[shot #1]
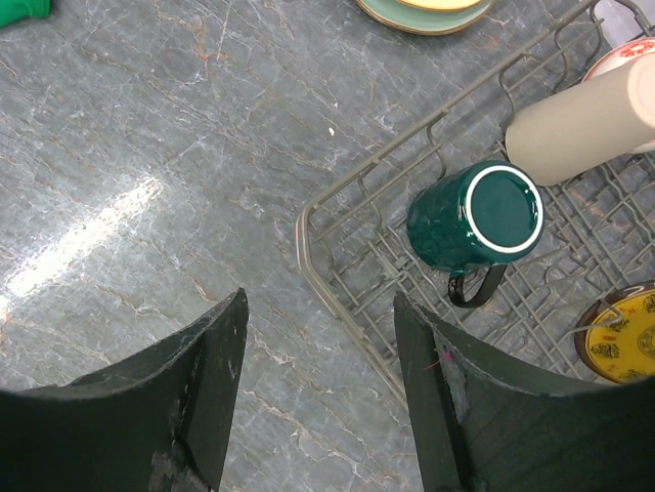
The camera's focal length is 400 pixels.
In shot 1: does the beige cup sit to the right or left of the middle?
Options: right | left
right

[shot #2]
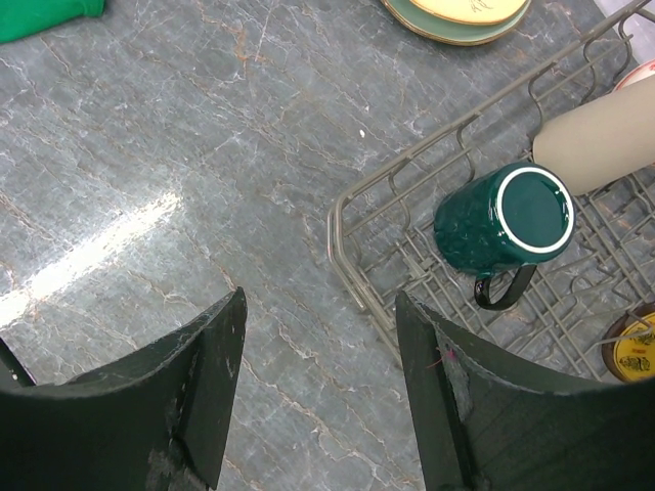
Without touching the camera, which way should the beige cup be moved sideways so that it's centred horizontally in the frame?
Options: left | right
left

